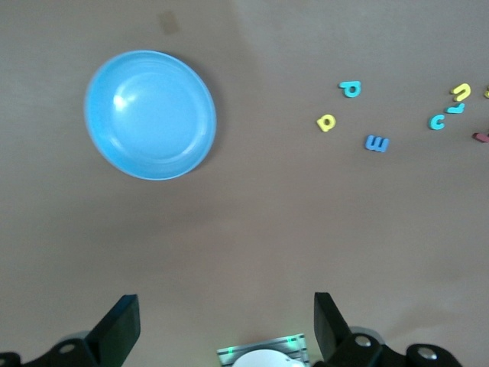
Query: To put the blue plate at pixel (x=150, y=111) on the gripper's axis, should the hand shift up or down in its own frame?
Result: up
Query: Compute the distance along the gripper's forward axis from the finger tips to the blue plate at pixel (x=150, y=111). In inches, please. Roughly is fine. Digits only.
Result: 13
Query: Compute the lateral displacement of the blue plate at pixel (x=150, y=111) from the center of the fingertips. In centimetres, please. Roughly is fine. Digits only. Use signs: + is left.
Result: 14
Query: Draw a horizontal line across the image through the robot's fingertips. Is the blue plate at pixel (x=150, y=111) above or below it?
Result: above
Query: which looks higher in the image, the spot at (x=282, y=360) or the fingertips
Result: the fingertips
